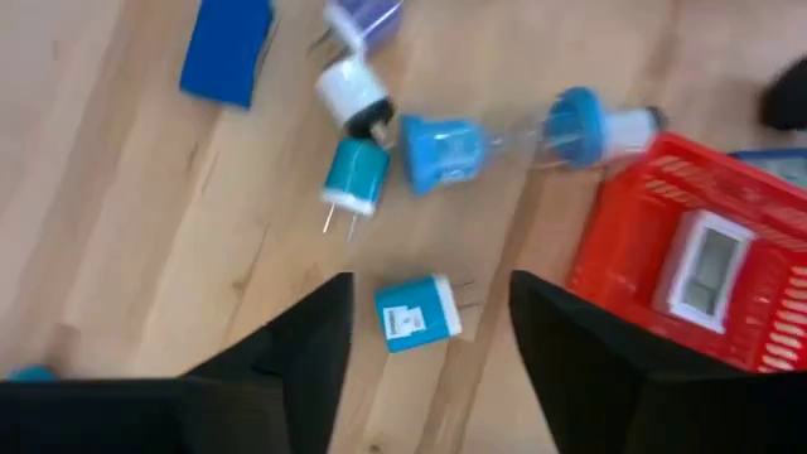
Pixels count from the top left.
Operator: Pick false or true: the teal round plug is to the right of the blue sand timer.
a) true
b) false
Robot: b)
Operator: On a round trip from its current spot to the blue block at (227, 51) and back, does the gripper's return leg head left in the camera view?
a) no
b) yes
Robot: a)
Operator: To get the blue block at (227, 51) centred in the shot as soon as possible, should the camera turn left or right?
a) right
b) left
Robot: b)
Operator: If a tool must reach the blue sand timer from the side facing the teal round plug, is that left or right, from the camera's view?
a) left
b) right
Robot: a)
